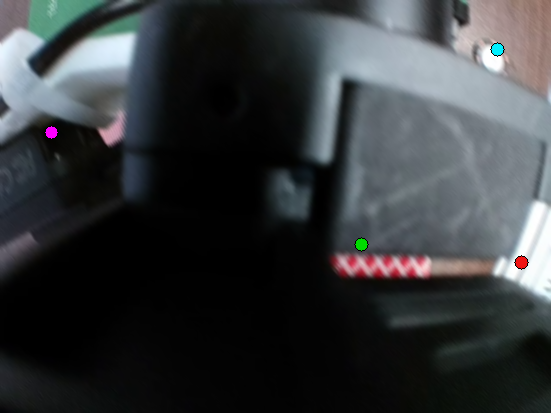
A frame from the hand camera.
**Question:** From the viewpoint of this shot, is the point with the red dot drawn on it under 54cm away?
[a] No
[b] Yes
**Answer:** [b] Yes

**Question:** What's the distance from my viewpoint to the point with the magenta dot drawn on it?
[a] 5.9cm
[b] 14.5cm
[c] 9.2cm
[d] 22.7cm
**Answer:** [a] 5.9cm

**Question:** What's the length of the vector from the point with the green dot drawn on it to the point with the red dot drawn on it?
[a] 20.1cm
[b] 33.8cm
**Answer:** [b] 33.8cm

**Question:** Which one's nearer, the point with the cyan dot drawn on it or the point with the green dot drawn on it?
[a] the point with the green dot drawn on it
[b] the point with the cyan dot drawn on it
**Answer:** [a] the point with the green dot drawn on it

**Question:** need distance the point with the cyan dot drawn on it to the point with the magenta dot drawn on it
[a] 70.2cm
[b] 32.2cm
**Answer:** [b] 32.2cm

